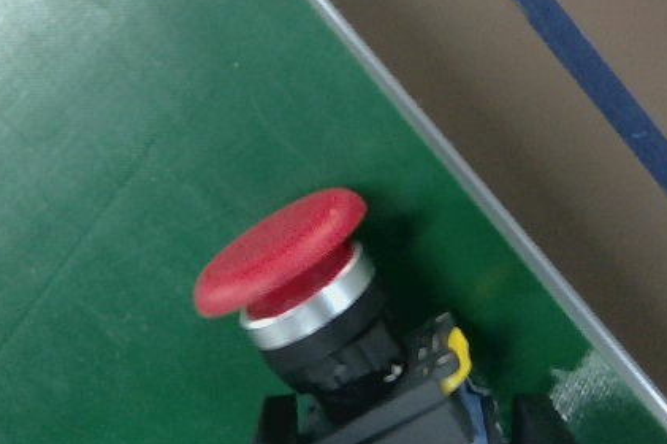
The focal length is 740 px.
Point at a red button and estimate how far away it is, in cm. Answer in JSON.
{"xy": [295, 251], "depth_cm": 14.0}
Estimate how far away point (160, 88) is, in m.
0.16
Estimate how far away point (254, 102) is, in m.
0.16
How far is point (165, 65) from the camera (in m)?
0.16
